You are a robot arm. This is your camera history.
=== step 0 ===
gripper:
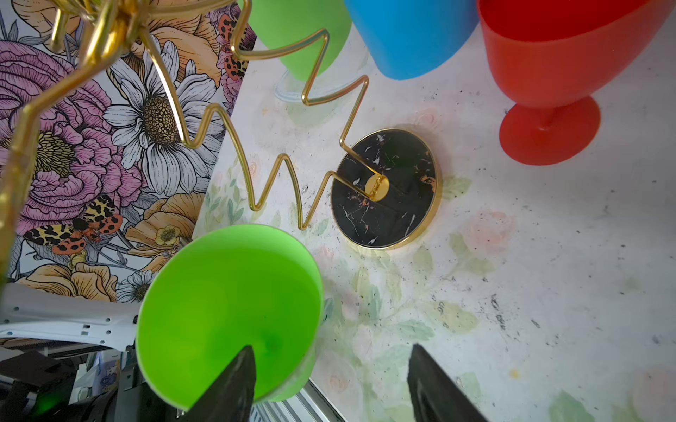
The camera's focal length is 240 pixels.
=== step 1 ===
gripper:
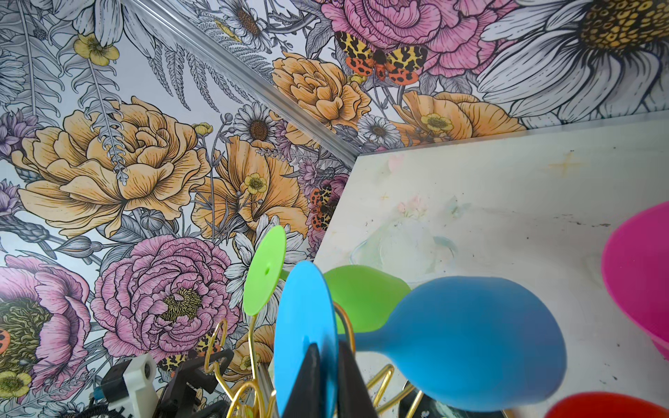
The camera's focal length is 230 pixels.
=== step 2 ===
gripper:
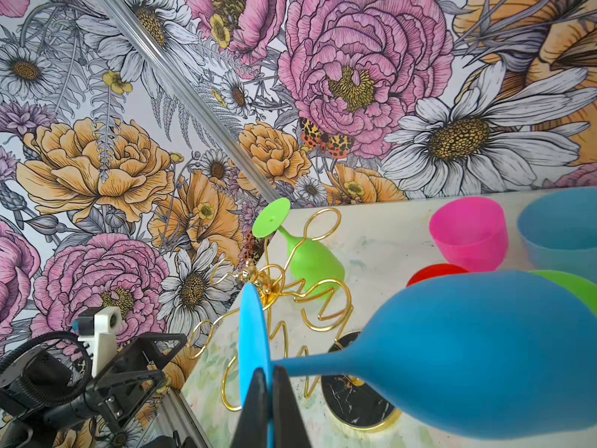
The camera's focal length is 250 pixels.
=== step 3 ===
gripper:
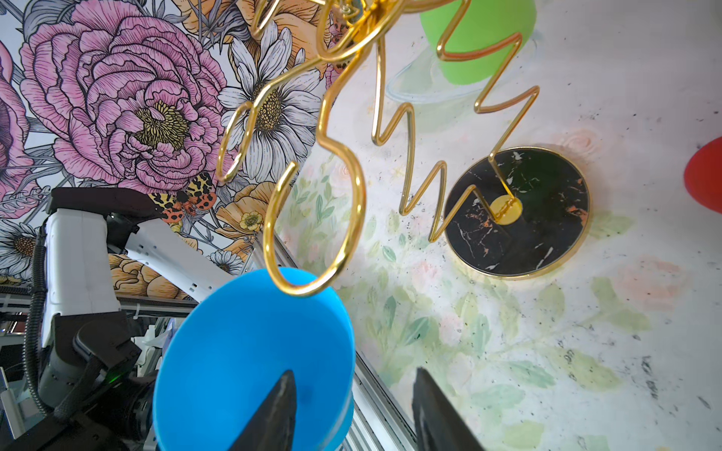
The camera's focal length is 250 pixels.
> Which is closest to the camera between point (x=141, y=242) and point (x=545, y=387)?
Point (x=545, y=387)
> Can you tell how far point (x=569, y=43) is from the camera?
32.3 cm
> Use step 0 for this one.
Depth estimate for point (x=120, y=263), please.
62.3 cm
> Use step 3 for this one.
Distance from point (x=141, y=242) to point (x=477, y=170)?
51.3 cm
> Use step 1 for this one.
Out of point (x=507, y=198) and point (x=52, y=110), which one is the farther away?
Point (x=52, y=110)
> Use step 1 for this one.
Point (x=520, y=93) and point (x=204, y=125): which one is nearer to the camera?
Point (x=520, y=93)
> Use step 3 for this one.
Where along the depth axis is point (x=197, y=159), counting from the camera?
59.8 cm
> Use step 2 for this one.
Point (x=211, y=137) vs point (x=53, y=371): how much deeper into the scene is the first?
54.6 cm
